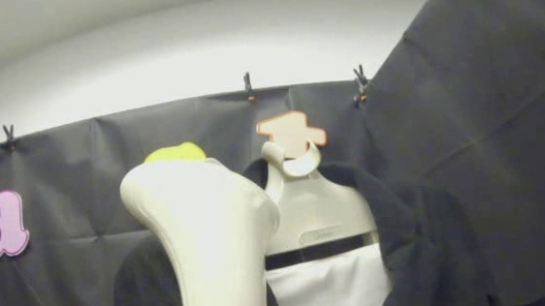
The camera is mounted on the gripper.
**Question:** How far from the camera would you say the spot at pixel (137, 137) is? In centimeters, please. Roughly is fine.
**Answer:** 81 centimeters

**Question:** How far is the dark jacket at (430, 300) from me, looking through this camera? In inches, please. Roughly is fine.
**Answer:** 9 inches

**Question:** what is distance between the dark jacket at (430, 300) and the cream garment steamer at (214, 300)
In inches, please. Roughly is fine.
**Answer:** 9 inches

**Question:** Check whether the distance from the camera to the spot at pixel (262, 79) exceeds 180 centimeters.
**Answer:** nope

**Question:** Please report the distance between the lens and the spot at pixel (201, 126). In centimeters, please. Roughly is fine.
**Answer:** 88 centimeters

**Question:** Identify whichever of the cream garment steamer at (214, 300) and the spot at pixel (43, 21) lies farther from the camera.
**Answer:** the spot at pixel (43, 21)

